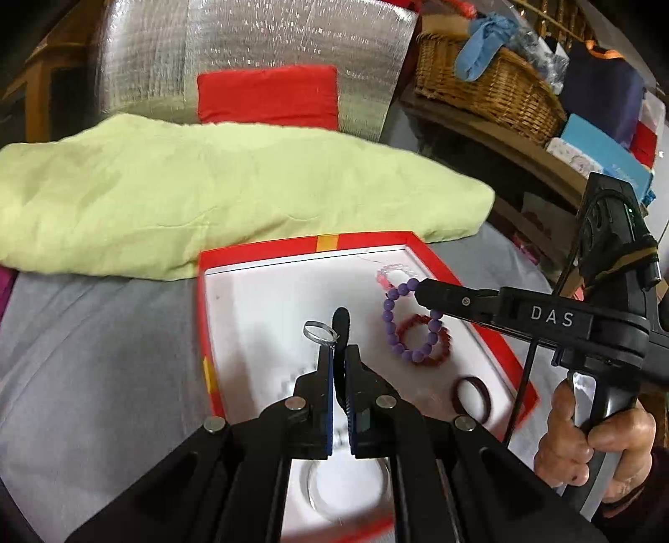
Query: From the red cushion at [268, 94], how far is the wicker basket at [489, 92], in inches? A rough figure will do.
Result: 23in.
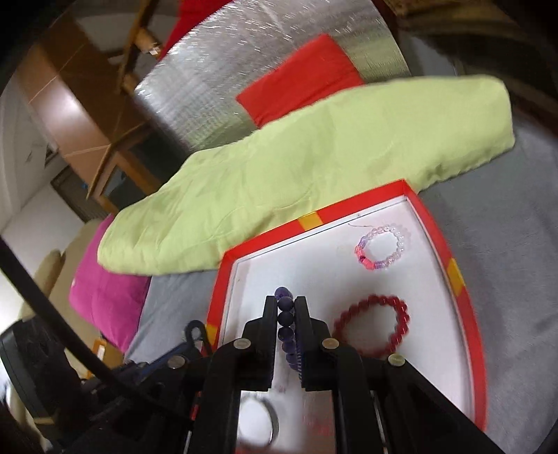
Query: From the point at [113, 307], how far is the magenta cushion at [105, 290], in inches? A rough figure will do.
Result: 2in.
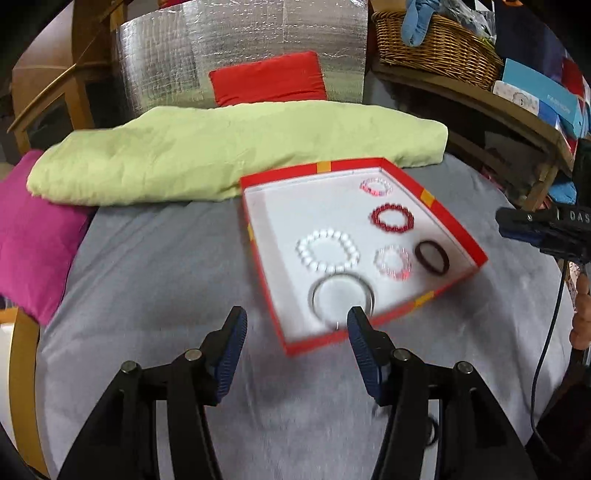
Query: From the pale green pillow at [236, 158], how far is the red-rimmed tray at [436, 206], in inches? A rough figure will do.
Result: 12in.
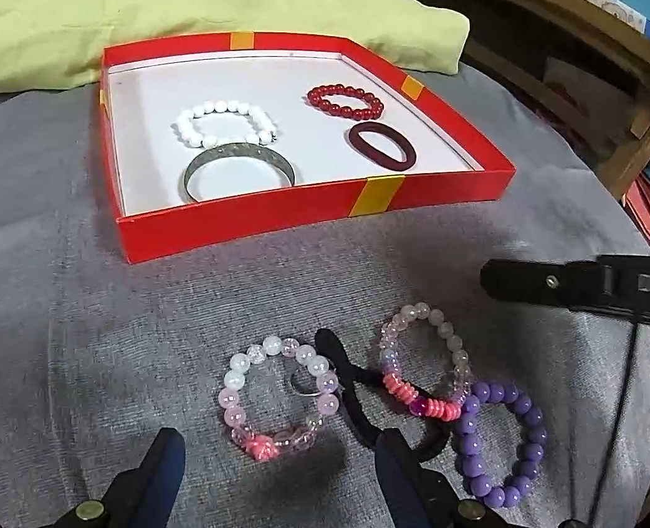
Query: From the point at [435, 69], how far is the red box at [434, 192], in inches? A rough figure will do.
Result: 15in.
